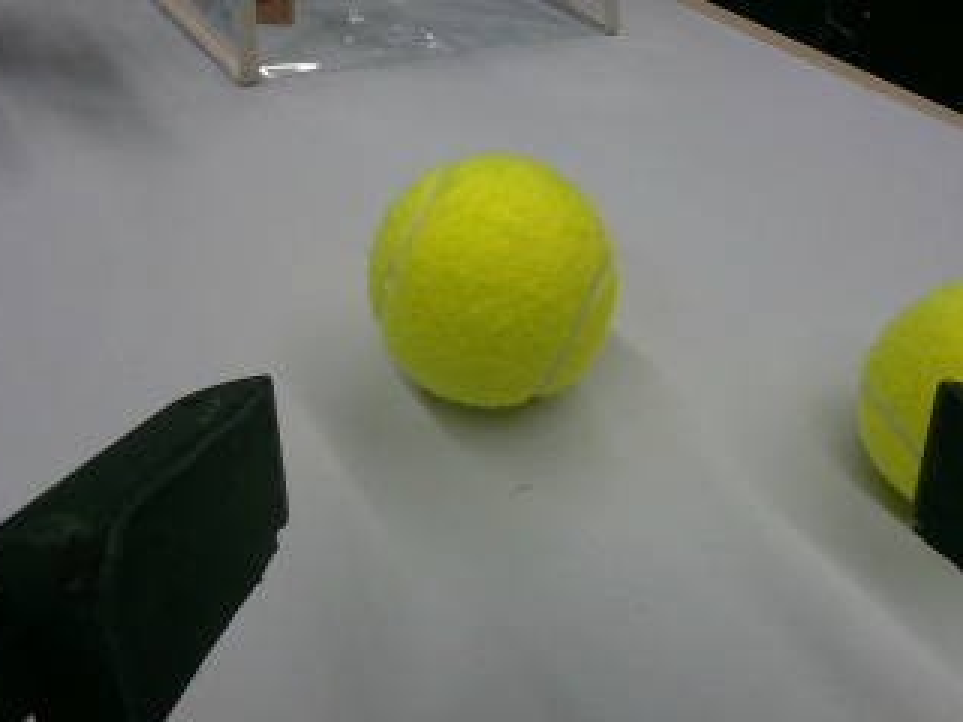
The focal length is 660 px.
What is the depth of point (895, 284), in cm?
26.4
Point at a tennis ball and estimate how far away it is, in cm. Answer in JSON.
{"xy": [495, 263], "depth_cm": 14.7}
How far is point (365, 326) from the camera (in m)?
0.207
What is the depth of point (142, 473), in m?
0.062
